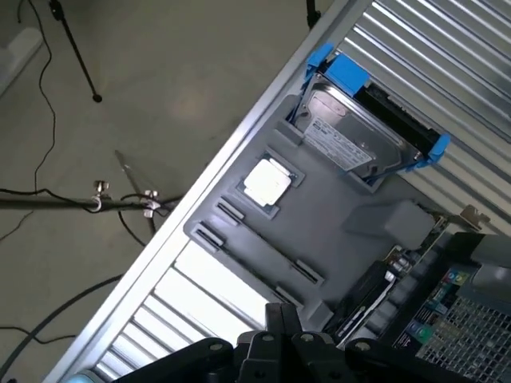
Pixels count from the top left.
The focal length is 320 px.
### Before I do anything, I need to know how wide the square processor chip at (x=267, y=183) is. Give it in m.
0.043 meters

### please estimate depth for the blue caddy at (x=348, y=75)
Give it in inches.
8.5 inches

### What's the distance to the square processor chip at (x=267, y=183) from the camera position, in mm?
351 millimeters

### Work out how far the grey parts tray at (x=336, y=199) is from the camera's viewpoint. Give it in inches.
14.3 inches

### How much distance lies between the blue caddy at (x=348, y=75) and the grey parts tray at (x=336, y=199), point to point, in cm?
17.5 centimeters

